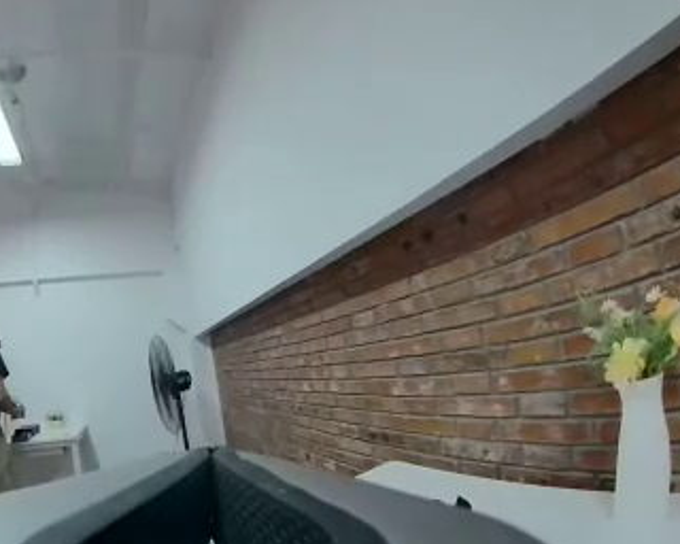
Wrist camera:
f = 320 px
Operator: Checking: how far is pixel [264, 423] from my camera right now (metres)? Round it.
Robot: 1.88 m
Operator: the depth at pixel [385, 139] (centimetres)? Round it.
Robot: 85 cm
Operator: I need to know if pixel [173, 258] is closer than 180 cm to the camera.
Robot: No
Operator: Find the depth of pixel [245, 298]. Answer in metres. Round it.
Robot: 1.66 m
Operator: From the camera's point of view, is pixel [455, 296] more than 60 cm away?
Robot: Yes
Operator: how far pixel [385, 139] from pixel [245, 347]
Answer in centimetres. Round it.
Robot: 168 cm
